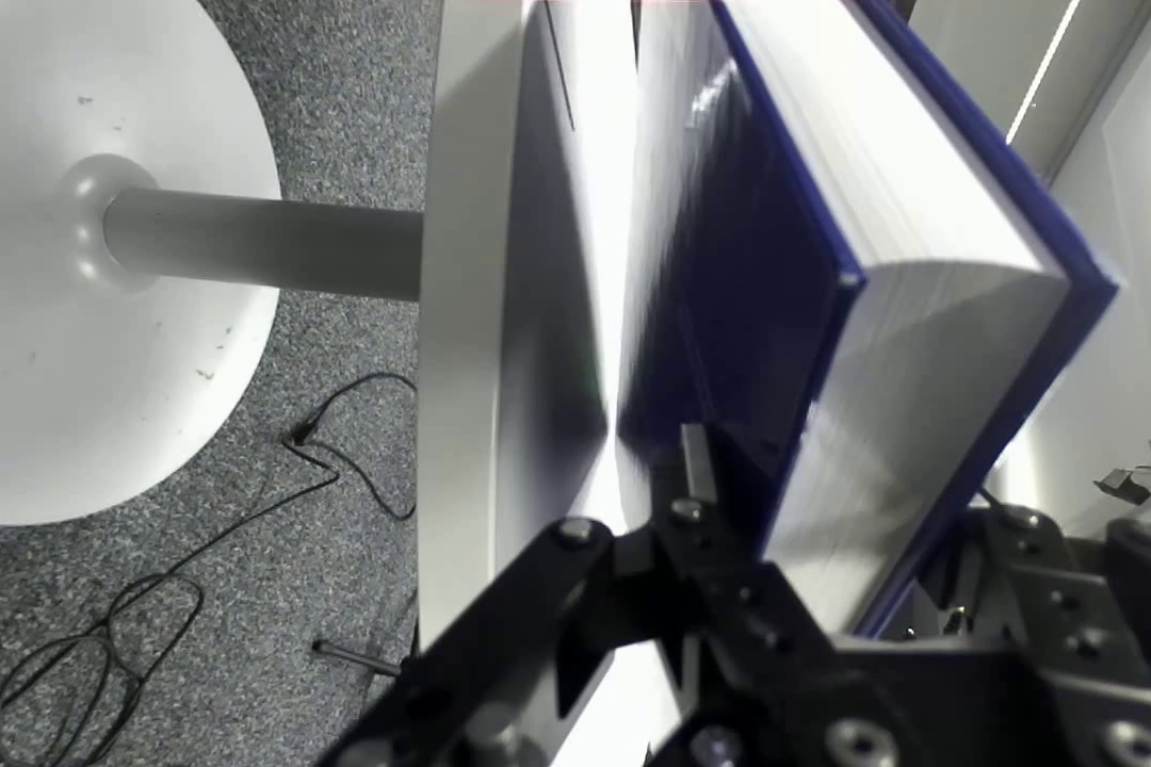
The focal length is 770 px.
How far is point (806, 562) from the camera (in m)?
0.155
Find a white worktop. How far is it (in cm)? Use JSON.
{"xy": [459, 319], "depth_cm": 19.5}
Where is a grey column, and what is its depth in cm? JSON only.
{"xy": [271, 246], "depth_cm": 75.0}
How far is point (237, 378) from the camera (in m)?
1.015
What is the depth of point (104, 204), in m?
0.779
